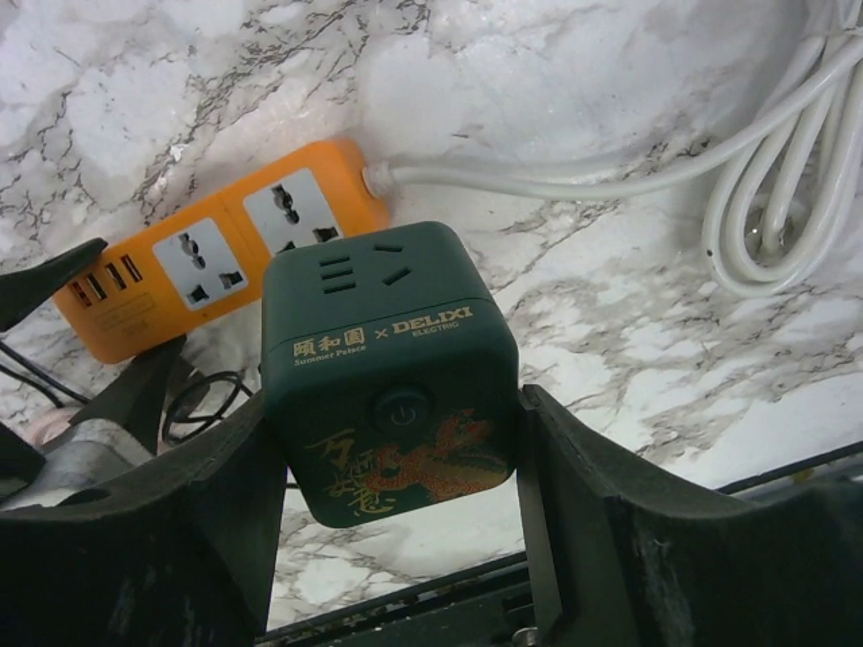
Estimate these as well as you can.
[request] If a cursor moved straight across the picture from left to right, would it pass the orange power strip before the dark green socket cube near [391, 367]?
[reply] yes
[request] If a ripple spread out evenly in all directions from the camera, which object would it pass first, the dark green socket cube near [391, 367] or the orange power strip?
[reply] the dark green socket cube
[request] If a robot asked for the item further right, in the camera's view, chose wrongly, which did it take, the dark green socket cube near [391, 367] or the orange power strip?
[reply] the orange power strip
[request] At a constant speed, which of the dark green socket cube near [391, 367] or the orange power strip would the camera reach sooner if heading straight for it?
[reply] the dark green socket cube
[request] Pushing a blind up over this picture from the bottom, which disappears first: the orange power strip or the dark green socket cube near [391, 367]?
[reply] the dark green socket cube
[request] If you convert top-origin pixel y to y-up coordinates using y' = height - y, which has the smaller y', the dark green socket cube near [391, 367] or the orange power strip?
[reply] the dark green socket cube
